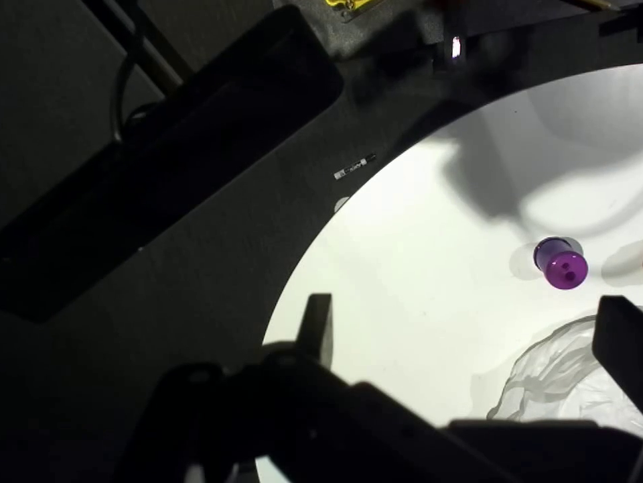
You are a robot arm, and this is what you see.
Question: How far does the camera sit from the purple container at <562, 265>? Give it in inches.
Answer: Roughly 20.5 in from the viewpoint.

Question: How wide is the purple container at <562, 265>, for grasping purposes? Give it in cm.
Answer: That'd be about 4.4 cm.

